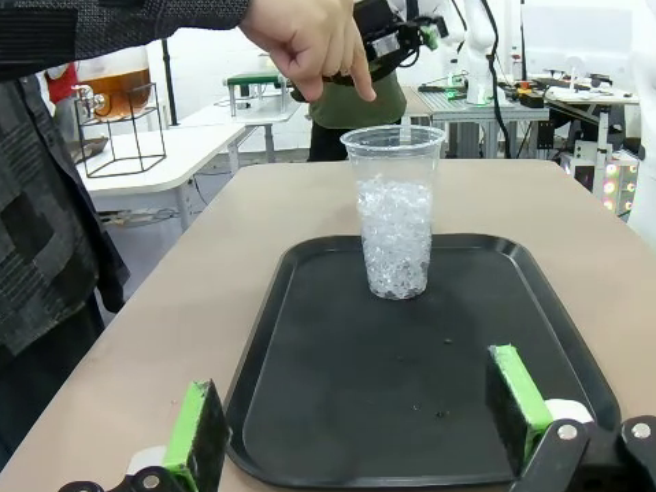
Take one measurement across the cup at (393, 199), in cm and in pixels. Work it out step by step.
Actual size ≈ 16.1 cm
Edges: (393, 125), (393, 299)
Size in pixels = 299 - 125 = 174 px
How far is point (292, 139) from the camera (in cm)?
382.9
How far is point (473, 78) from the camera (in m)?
2.299
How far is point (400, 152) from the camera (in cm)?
38.9
